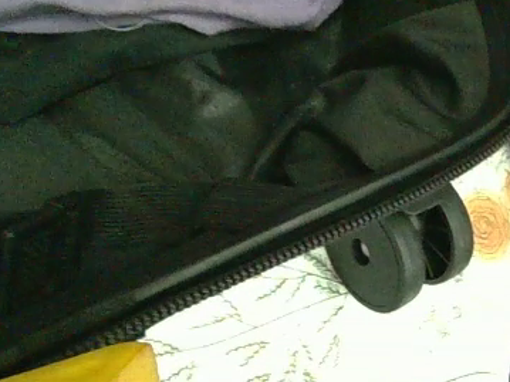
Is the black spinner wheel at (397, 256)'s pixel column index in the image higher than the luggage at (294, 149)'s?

yes

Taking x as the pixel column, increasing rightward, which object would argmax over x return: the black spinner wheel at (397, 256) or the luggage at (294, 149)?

the black spinner wheel

